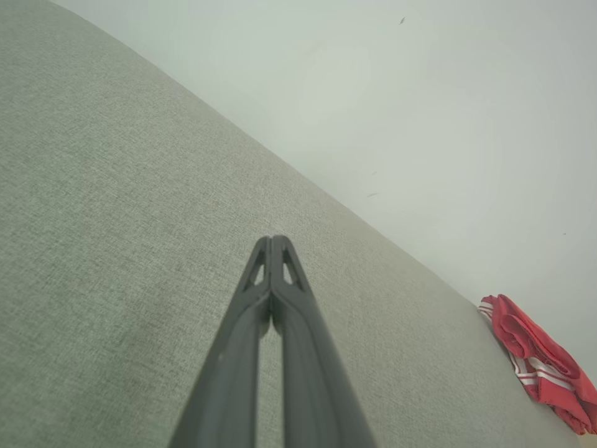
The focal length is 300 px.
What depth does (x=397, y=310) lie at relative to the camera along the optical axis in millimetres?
325

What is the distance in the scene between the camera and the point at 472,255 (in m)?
0.72

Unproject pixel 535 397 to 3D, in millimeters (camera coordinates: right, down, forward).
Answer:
(337, 248, 433)

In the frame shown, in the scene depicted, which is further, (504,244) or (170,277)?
(504,244)

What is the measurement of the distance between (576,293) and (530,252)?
0.21 meters

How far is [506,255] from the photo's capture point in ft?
2.37

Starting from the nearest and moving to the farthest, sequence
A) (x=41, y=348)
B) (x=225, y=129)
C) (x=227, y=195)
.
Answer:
1. (x=41, y=348)
2. (x=227, y=195)
3. (x=225, y=129)

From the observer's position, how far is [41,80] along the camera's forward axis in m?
0.21

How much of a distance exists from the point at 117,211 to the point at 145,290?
57 mm

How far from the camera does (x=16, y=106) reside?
0.18 metres

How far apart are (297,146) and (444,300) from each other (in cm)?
36.9

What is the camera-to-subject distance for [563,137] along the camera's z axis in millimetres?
587

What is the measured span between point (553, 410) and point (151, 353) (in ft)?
2.03

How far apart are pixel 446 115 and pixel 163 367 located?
0.60 meters

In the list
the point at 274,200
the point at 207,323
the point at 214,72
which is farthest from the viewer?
the point at 214,72

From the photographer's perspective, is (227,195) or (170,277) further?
(227,195)

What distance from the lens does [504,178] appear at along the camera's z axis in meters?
0.63

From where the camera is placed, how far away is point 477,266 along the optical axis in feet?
2.43

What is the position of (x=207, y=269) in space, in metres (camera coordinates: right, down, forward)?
(-0.060, 0.031, 0.195)

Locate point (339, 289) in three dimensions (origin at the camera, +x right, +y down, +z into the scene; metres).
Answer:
(0.038, 0.060, 0.279)

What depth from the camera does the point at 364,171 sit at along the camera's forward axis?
0.62m

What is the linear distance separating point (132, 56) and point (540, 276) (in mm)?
942

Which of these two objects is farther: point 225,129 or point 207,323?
point 225,129
